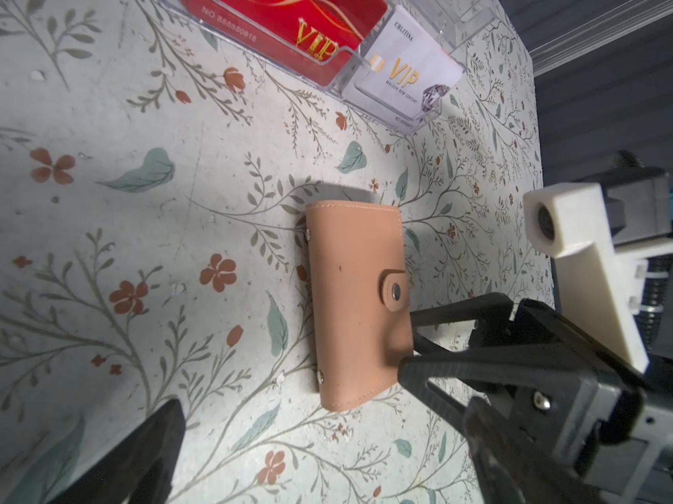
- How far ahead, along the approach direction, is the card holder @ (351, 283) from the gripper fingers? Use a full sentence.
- Moving straight along its axis, the tool tip reaches the level of the card holder @ (351, 283) after 7.2 centimetres.
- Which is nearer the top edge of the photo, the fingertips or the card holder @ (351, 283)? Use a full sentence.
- The card holder @ (351, 283) is nearer the top of the photo than the fingertips.
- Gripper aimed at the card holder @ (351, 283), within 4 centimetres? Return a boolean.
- True
